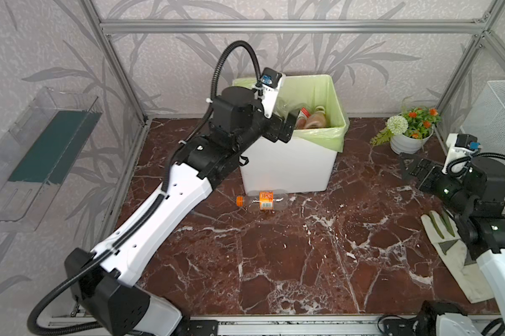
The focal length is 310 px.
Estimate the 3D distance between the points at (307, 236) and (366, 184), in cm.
28.2
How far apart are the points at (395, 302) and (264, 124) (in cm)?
59.1
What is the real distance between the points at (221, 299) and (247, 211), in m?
0.261
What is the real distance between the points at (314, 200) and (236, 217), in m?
0.254
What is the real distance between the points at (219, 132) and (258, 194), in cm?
47.0
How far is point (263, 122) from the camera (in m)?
0.617
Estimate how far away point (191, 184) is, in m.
0.478
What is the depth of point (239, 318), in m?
0.778
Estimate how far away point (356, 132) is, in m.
1.201
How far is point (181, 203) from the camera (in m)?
0.472
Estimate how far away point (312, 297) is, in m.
0.815
